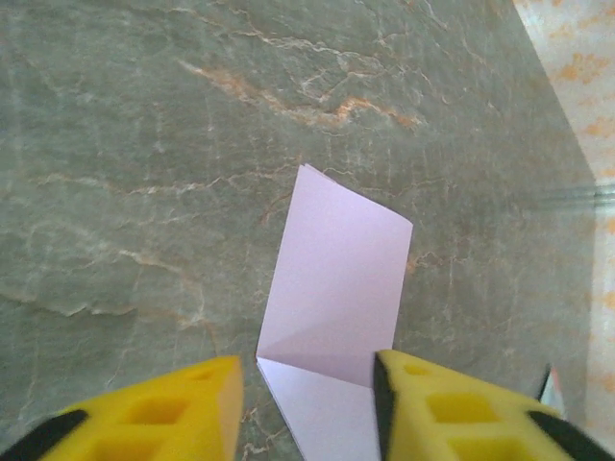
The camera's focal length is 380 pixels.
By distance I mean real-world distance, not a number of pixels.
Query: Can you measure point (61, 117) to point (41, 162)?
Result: I'd say 1.6 cm.
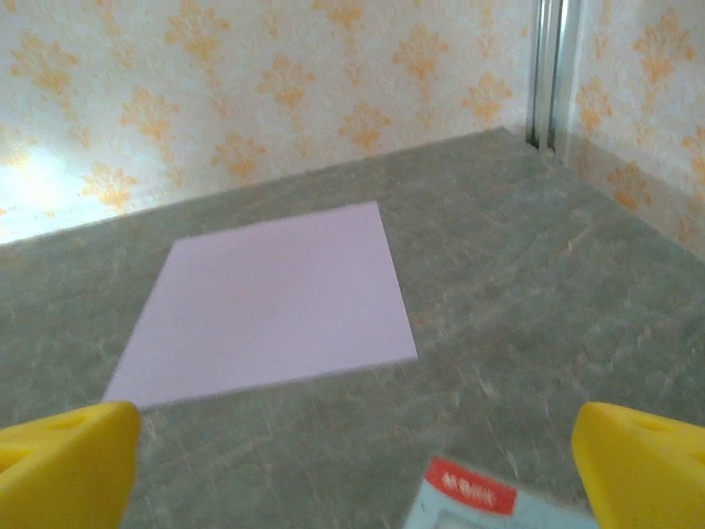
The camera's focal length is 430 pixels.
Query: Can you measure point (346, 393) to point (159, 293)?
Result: I'd say 19.6 cm.
